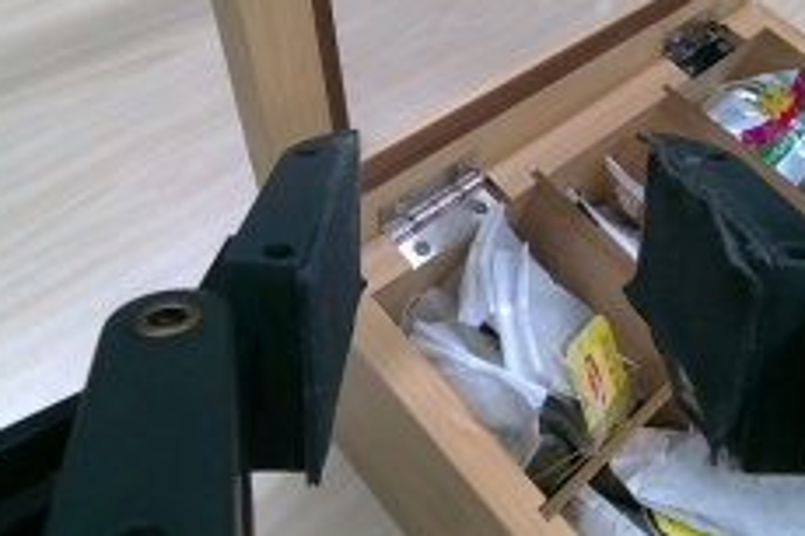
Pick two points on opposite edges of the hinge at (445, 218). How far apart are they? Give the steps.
Physical size ≈ 1.8 cm
Opposite edges: (424, 186), (459, 239)
Size in pixels = √((459 - 424)² + (239 - 186)²) = 64 px
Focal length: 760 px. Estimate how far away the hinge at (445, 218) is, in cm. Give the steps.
Distance from the camera = focal length · physical size / size in pixels = 760 · 1.8 / 64 = 21.4 cm
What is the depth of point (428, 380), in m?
0.188
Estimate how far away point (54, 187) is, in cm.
29.1
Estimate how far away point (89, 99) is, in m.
0.321
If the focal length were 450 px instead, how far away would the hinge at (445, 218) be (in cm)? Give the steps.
Distance from the camera = focal length · physical size / size in pixels = 450 · 1.8 / 64 = 12.7 cm
